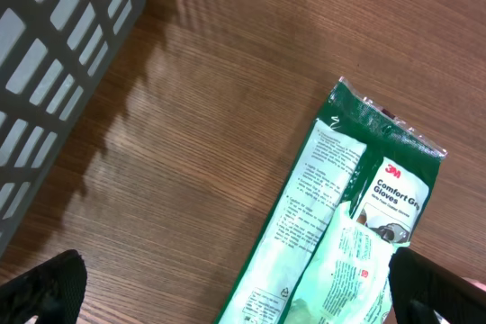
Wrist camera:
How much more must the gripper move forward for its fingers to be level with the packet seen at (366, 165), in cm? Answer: 17.0 centimetres
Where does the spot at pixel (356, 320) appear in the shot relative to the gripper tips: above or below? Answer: below
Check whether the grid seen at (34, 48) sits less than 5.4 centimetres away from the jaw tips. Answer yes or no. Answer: no
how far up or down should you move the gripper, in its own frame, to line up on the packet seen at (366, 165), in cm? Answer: down by 4.8 centimetres
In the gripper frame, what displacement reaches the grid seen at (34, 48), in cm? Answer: left by 9.4 centimetres / up by 6.1 centimetres / forward by 7.3 centimetres
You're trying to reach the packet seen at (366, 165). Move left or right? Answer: right
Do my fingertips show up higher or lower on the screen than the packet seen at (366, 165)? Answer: lower
